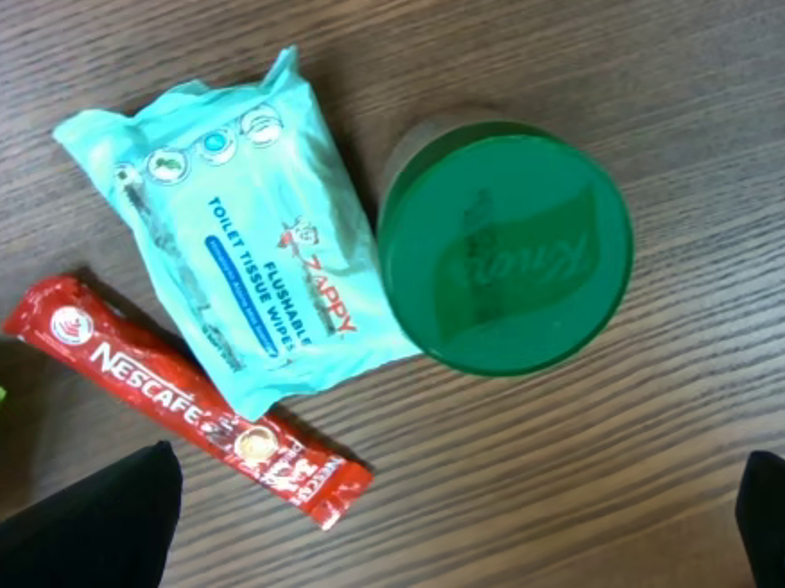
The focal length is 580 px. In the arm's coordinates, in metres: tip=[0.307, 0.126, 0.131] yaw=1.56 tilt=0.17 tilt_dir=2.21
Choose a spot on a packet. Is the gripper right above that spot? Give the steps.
Packet: pixel (63, 321)
Where the gripper would land: (428, 323)
Offset right in the picture ≈ -0.130 m
Offset up in the picture ≈ -0.025 m
Picture right, in the arm's axes = (cos(yaw), sin(yaw)) = (cos(1.56), sin(1.56)) = (0.011, 1.000)
Picture up, in the arm's axes = (-sin(yaw), cos(yaw)) = (-1.000, 0.011)
Move = offset right × picture right + offset up × picture up = -0.130 × (0.011, 1.000) + (-0.025) × (-1.000, 0.011) = (0.024, -0.130) m
Target = tip + move = (0.307, 0.126) + (0.024, -0.130) = (0.331, -0.004) m
Length of the move = √(0.024² + (-0.130)²) = 0.132 m
Lined up (within 0.02 m)? 0.132 ≥ 0.02, so no
